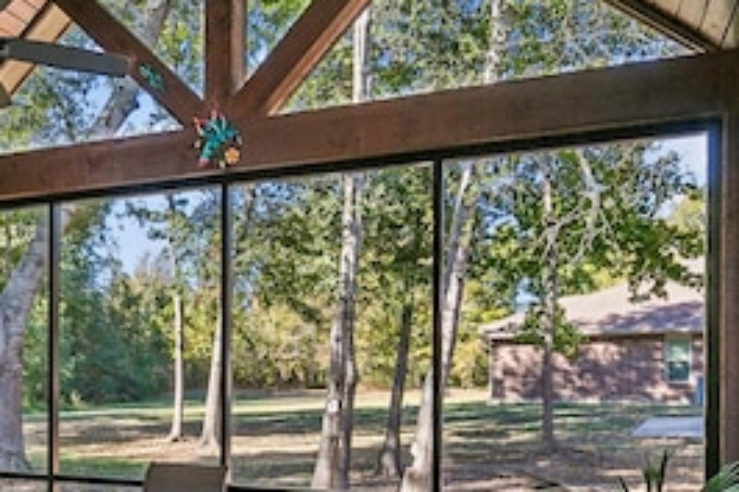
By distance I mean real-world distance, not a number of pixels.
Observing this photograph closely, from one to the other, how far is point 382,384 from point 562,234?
1.69m

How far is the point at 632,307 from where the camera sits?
5916mm

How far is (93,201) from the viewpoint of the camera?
569cm

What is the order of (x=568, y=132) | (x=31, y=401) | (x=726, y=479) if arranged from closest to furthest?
(x=726, y=479) < (x=568, y=132) < (x=31, y=401)

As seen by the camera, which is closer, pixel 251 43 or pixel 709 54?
pixel 709 54

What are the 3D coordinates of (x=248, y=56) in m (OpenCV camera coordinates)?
(-0.79, -1.17, 5.49)

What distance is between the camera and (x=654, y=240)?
19.0ft

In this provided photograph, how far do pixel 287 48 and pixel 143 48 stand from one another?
3.31ft

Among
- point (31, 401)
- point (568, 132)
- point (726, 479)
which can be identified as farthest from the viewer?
point (31, 401)

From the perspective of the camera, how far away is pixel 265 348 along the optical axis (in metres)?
6.71

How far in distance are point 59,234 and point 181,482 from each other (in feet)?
7.65

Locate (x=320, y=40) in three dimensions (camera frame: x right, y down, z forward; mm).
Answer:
(-322, -1184, 5233)

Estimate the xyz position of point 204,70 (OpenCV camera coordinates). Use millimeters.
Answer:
(-1058, -1090, 5438)

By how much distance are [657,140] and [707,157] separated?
267 mm

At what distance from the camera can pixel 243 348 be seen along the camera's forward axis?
658 centimetres

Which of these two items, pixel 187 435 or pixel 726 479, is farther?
pixel 187 435

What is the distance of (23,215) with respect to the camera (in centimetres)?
630

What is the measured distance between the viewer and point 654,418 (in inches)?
224

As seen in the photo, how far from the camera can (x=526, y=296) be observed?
639 cm

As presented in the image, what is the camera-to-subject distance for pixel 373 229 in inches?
278

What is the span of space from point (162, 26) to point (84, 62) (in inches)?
103

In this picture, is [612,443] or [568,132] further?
[612,443]

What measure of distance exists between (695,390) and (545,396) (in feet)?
4.32
